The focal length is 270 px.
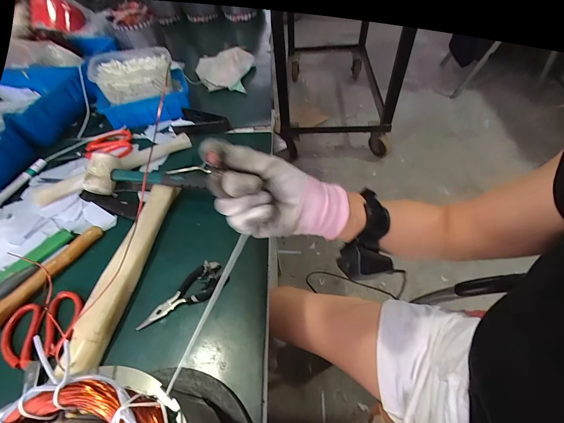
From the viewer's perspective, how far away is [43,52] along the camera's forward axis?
625 millimetres

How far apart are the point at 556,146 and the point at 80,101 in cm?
268.2

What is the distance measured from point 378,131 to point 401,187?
16.72 inches

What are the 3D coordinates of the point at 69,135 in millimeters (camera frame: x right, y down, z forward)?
(-487, -174, 624)

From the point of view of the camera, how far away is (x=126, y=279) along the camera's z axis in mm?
380

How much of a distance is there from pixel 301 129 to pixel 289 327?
115.5 centimetres

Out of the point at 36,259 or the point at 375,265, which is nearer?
the point at 375,265

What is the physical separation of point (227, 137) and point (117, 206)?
26.3 centimetres

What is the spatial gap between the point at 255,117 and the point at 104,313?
0.493 meters

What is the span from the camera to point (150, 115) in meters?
0.609

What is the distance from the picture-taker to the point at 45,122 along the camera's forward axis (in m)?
0.571

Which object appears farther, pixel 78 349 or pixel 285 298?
pixel 285 298

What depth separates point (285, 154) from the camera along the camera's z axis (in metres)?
1.698

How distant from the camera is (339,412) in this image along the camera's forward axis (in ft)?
2.881

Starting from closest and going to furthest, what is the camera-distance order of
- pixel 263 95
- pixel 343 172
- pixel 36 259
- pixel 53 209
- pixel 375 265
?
pixel 375 265 → pixel 36 259 → pixel 53 209 → pixel 263 95 → pixel 343 172

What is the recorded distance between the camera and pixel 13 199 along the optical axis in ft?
1.690

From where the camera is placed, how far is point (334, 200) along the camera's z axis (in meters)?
0.283

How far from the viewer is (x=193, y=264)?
426 mm

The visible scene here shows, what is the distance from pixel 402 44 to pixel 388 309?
135.6cm

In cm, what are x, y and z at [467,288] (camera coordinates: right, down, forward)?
(34.5, 14.4, 50.7)

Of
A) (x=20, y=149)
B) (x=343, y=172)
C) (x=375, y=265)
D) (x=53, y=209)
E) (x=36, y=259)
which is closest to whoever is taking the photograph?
(x=375, y=265)

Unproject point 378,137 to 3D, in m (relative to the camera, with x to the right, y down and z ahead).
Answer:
(0.551, -0.425, 1.556)

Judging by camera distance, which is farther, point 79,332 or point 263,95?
point 263,95
